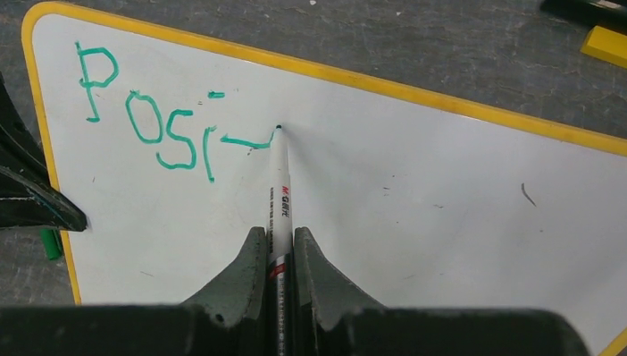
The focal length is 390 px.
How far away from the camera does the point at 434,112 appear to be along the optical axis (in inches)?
6.80

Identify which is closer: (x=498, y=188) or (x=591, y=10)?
(x=498, y=188)

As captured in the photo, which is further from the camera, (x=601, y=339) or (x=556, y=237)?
(x=601, y=339)

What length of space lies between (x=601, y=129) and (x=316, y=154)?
345 mm

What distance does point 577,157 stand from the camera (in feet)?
0.56

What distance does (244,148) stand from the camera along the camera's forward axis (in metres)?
0.20

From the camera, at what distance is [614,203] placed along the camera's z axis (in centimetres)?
17.5

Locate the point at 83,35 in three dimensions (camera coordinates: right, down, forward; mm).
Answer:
(-119, -73, 192)

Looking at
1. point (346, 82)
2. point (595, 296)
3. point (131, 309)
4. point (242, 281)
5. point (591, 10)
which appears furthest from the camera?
point (591, 10)

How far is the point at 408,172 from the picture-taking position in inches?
7.38

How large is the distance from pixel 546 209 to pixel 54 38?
25.9 centimetres

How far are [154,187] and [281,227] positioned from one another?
12.9 cm

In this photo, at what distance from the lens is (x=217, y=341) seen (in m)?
0.04

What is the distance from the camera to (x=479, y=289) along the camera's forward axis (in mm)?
209

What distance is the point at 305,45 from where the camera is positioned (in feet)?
1.43

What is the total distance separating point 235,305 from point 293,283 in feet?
0.07

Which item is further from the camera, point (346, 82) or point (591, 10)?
point (591, 10)

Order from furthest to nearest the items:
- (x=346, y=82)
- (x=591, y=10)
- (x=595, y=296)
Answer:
1. (x=591, y=10)
2. (x=595, y=296)
3. (x=346, y=82)

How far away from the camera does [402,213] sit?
19.8 centimetres

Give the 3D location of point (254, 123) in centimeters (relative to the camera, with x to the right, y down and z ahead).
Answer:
(-3.0, -2.7, 19.3)

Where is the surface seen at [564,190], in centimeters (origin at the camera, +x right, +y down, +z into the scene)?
(11.0, 0.5, 17.7)

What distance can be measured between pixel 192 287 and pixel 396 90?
188 mm

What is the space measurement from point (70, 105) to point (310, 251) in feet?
0.60
